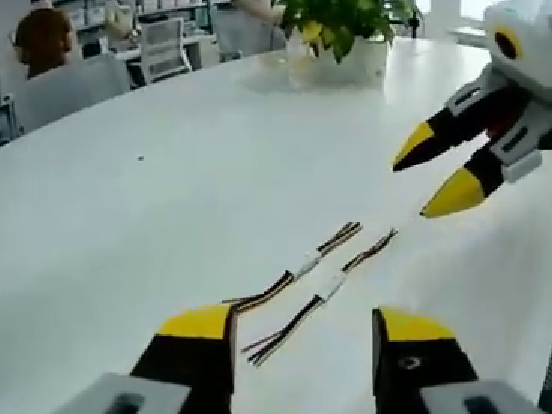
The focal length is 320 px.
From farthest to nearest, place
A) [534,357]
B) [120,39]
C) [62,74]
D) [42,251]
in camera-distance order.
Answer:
[120,39] → [62,74] → [42,251] → [534,357]

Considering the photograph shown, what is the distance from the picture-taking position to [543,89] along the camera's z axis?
0.481ft

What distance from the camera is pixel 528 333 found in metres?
0.177

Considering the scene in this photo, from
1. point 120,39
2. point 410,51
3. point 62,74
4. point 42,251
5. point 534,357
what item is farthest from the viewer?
point 120,39

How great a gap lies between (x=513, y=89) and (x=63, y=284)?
1.518ft

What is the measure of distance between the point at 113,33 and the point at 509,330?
4.639 m

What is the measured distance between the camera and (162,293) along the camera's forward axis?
0.885ft

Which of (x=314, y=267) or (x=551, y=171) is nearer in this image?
(x=314, y=267)

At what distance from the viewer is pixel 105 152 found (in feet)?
1.815

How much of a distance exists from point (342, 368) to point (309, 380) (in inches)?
0.96

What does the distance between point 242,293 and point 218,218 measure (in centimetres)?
11.4

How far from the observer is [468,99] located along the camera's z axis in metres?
0.215

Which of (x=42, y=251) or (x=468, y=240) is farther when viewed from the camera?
(x=42, y=251)

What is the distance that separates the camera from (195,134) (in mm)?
572

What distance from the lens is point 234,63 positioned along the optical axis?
1.167m

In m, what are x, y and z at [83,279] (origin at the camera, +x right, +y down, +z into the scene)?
(-0.204, 0.083, 0.285)

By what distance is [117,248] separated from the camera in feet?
1.063

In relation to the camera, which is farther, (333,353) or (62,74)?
(62,74)

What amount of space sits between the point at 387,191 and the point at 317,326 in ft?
0.656

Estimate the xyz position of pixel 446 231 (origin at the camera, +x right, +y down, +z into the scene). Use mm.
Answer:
(172, 30, 291)

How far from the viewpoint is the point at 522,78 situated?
0.164 metres

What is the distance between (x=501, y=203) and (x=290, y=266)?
261 millimetres

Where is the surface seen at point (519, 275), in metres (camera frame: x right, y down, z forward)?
(0.221, 0.073, 0.225)
